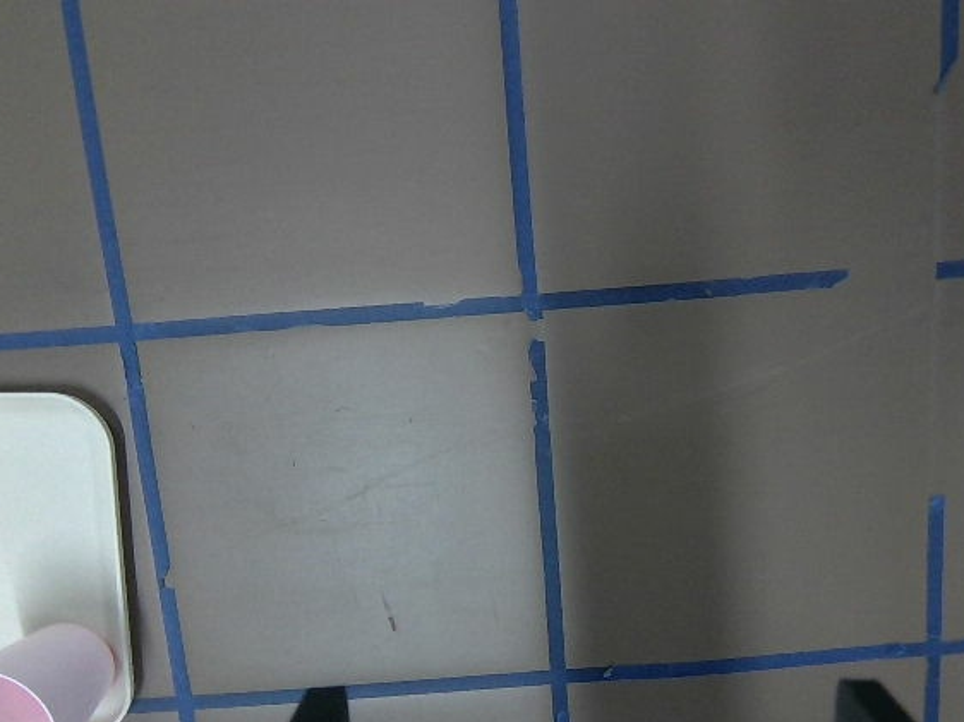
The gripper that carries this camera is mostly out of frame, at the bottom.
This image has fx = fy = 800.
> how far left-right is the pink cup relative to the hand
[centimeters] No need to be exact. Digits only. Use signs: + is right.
-28
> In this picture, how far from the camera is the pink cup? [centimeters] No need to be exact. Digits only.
43
